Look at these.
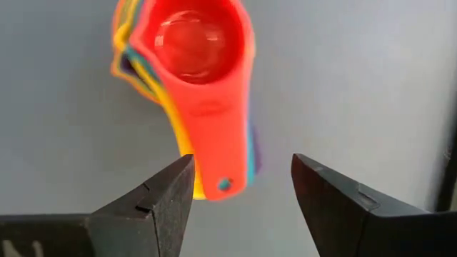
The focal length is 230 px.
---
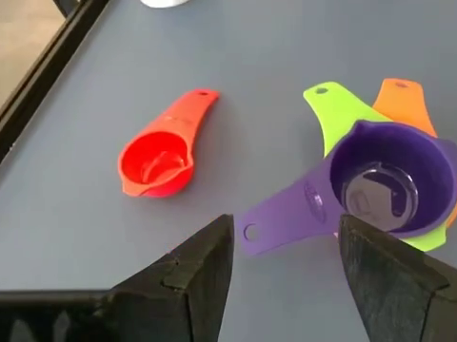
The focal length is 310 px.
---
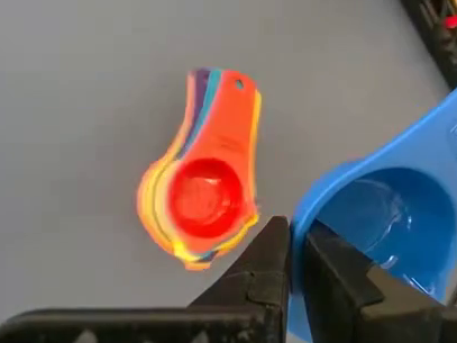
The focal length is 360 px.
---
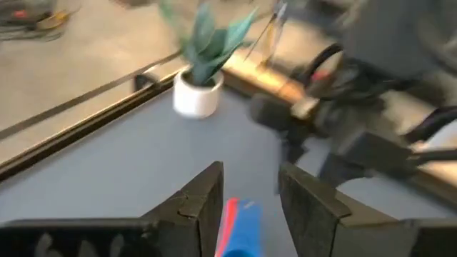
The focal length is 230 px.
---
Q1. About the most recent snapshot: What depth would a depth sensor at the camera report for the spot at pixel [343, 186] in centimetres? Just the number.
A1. 46.2

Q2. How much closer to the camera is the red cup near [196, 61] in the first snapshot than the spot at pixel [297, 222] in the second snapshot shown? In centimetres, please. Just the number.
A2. 5.4

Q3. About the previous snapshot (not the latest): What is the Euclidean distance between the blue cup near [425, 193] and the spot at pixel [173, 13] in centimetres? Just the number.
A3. 28.4

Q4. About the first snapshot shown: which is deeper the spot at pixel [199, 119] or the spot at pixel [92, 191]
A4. spot at pixel [92, 191]

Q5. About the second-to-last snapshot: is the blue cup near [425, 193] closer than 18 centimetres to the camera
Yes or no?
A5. yes

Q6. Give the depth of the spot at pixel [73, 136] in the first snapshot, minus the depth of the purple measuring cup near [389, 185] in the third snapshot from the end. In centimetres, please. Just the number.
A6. -5.3

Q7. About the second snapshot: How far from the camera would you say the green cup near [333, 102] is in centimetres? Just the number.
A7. 23.2

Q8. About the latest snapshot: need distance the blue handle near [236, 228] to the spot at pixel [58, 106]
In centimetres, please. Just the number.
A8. 188.2

